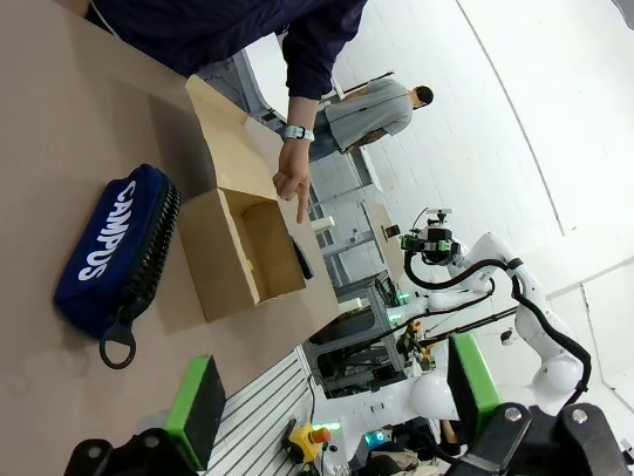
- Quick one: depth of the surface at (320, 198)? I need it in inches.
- The camera is 172 in from the surface at (320, 198).
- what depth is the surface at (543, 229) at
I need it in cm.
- Maybe 375 cm.
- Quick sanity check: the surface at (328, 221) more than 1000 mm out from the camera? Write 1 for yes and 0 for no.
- 1
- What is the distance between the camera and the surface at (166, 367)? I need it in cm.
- It's roughly 49 cm from the lens.
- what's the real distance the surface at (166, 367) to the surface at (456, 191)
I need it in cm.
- I'd say 390 cm.
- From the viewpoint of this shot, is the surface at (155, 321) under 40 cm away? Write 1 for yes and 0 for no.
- 0
